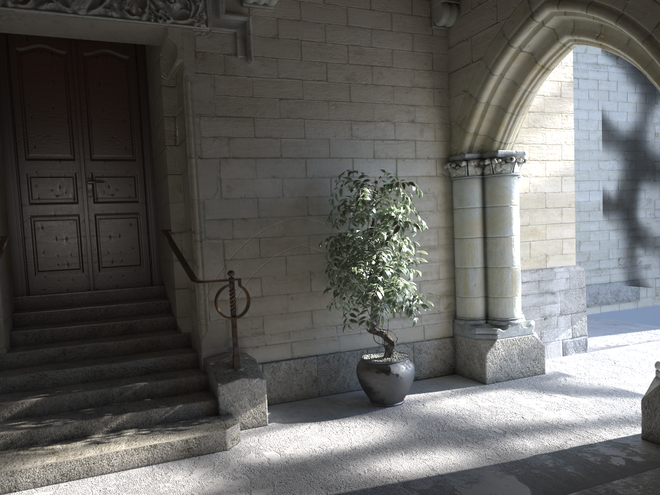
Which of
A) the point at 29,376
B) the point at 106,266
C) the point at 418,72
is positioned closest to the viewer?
the point at 29,376

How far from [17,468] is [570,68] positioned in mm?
5031

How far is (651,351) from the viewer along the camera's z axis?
5078 mm

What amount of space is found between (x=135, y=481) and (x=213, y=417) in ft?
2.15

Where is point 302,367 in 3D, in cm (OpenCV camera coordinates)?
(-20, 67, 408)

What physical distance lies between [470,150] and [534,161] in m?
0.81

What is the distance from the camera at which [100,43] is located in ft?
14.9

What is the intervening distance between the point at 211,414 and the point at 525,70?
3.09 meters

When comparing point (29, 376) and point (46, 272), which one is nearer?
point (29, 376)

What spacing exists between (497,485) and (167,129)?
122 inches

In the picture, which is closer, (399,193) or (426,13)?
(399,193)

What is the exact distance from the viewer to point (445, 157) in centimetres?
449

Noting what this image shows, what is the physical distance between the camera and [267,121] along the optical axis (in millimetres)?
3907

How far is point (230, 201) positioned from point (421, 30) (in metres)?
2.01

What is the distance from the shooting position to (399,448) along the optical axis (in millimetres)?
3104

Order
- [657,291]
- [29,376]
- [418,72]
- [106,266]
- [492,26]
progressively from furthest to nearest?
[657,291] > [106,266] > [418,72] > [492,26] > [29,376]

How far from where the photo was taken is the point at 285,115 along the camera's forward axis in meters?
3.96

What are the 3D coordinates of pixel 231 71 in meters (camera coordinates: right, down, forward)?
(-0.66, -1.34, 3.79)

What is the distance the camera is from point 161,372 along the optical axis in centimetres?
380

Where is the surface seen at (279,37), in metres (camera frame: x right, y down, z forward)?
(-0.35, -1.62, 3.91)

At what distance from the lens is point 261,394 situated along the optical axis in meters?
3.55

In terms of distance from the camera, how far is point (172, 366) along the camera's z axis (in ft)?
12.6

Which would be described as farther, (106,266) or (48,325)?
(106,266)
